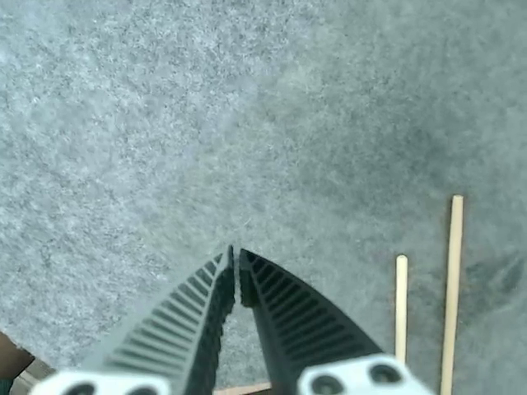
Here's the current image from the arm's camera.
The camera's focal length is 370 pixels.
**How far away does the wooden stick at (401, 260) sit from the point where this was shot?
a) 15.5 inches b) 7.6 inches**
b) 7.6 inches

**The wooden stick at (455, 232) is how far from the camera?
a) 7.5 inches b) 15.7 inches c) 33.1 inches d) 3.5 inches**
a) 7.5 inches

